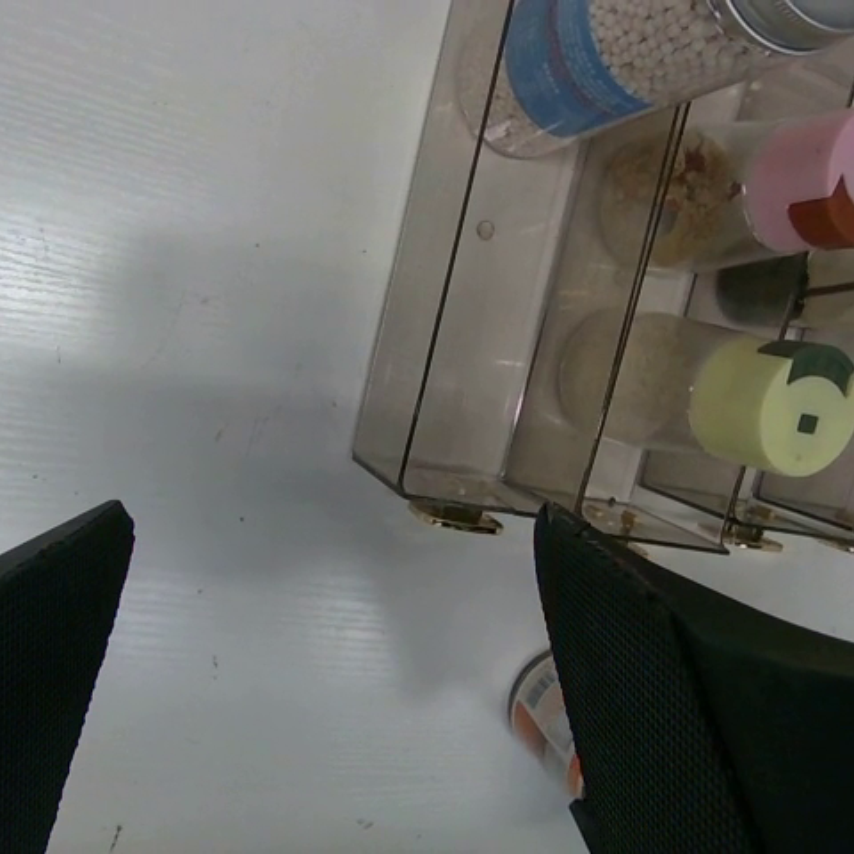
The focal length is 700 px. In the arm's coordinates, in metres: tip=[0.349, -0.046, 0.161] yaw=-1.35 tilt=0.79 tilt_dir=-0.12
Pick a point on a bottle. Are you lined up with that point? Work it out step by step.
Bottle: at (760, 191)
Spot straight below the gripper: (227, 423)
Gap right in the picture ≈ 0.177 m
Gap up in the picture ≈ 0.088 m
Picture right, in the arm's axes = (cos(yaw), sin(yaw)) = (cos(-1.35), sin(-1.35)) = (0.219, -0.976)
Picture up, in the arm's axes = (-sin(yaw), cos(yaw)) = (0.976, 0.219)
Move = gap right × picture right + gap up × picture up = 0.177 × (0.219, -0.976) + 0.088 × (0.976, 0.219) = (0.125, -0.153) m
Target = tip + move = (0.349, -0.046) + (0.125, -0.153) = (0.474, -0.199) m
Length of the move = √(0.125² + (-0.153)²) = 0.198 m
Lined up (within 0.02 m)? 0.198 ≥ 0.02, so no
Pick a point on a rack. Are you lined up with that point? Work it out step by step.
Rack: at (504, 262)
Spot straight below the gripper: (227, 423)
Gap right in the picture ≈ 0.124 m
Gap up in the picture ≈ 0.069 m
Picture right, in the arm's axes = (cos(yaw), sin(yaw)) = (cos(-1.35), sin(-1.35)) = (0.219, -0.976)
Picture up, in the arm's axes = (-sin(yaw), cos(yaw)) = (0.976, 0.219)
Move = gap right × picture right + gap up × picture up = 0.124 × (0.219, -0.976) + 0.069 × (0.976, 0.219) = (0.095, -0.106) m
Target = tip + move = (0.349, -0.046) + (0.095, -0.106) = (0.444, -0.152) m
Length of the move = √(0.095² + (-0.106)²) = 0.142 m
Lined up (within 0.02 m)? 0.142 ≥ 0.02, so no
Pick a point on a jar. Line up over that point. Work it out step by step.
Jar: at (753, 401)
Spot straight below the gripper: (227, 423)
Gap right in the picture ≈ 0.162 m
Gap up in the picture ≈ 0.016 m
Picture right, in the arm's axes = (cos(yaw), sin(yaw)) = (cos(-1.35), sin(-1.35)) = (0.219, -0.976)
Picture up, in the arm's axes = (-sin(yaw), cos(yaw)) = (0.976, 0.219)
Move = gap right × picture right + gap up × picture up = 0.162 × (0.219, -0.976) + 0.016 × (0.976, 0.219) = (0.051, -0.155) m
Target = tip + move = (0.349, -0.046) + (0.051, -0.155) = (0.400, -0.201) m
Length of the move = √(0.051² + (-0.155)²) = 0.163 m
Lined up to begin with (within 0.02 m)? 0.163 ≥ 0.02, so no
